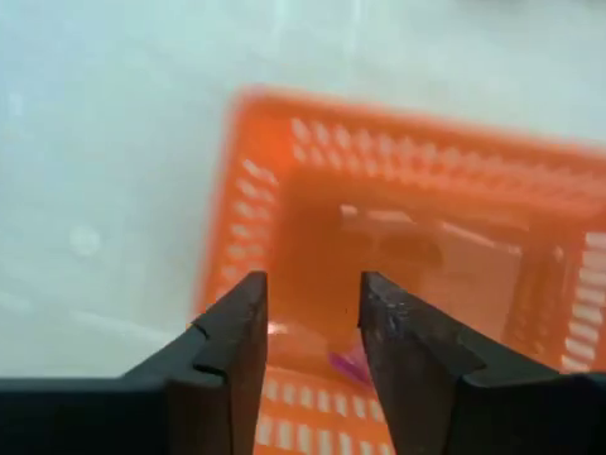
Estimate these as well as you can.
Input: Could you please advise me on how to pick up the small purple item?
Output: Close the fingers on it gently and lift it straight up, clear of the basket's sides.
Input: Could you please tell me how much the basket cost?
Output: Sorry, I can't tell from a photo.
Input: How far does the camera sit from the small purple trinket @ (349, 367)? Tell me briefly.
Output: Close to 6.8in.
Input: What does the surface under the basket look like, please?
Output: A pale, whitish surface.
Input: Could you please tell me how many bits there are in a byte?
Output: Eight bits.
Input: Where along the depth axis is the orange basket @ (452, 253), counting from the camera? Tell me briefly.
Output: Roughly 6.9in.
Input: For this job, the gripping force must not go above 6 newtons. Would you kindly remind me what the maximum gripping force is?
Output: The maximum gripping force is 6 newtons.
Input: Ranking the point at (501, 321) and the point at (265, 167) by distance from the camera, which comes out farther? Answer in a sentence.
Output: I think the point at (501, 321).
